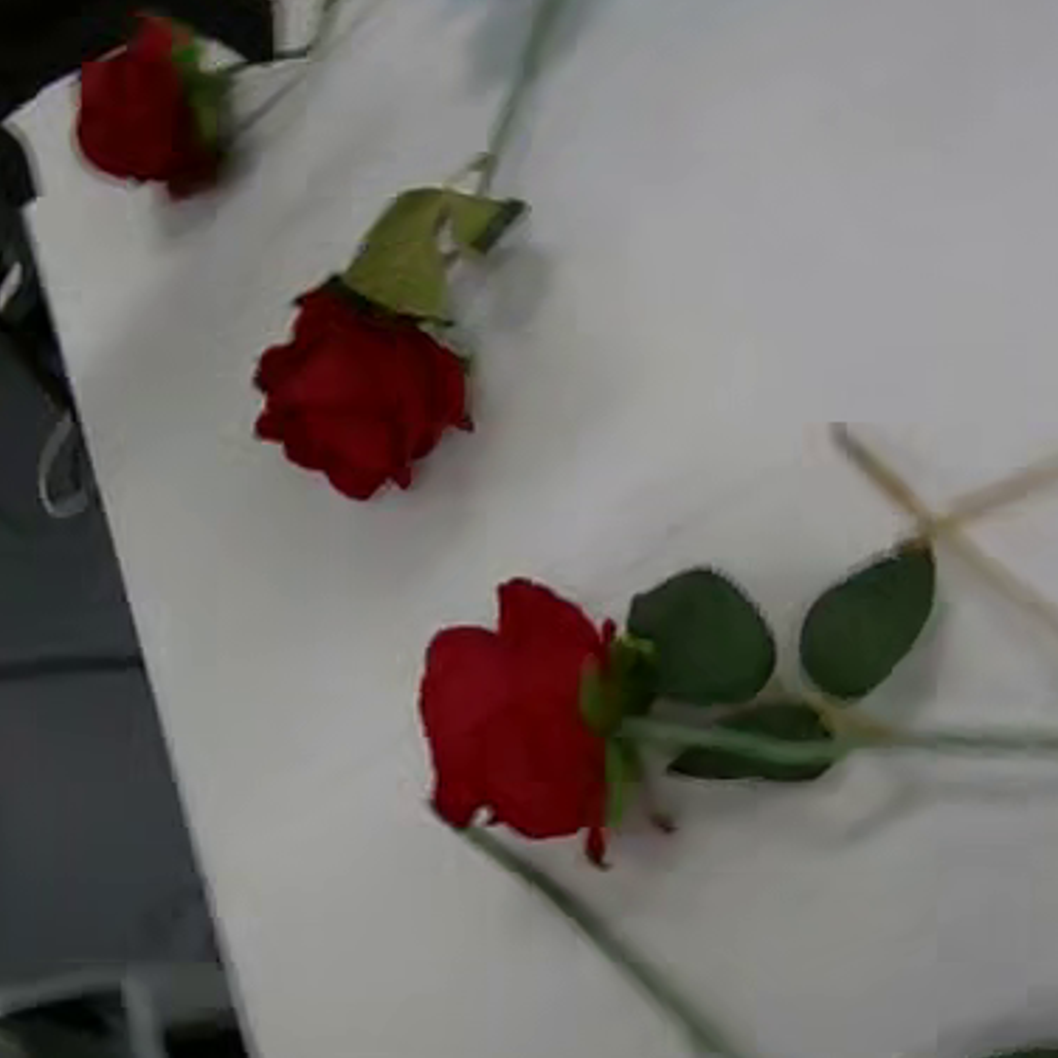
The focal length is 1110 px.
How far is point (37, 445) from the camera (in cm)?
204.5
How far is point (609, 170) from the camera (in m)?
0.43
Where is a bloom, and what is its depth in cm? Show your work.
Location: (355, 395)
Endpoints: (283, 345), (434, 443)
Apparent size = √((434 − 283)² + (443 − 345)²) = 180 px
True size ≈ 6.9 cm
Distance from the camera = focal length × true size / apparent size = 1110 × 6.9 / 180 = 42.5 cm
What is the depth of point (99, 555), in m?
1.88
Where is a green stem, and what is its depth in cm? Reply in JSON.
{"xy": [657, 733], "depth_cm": 34.4}
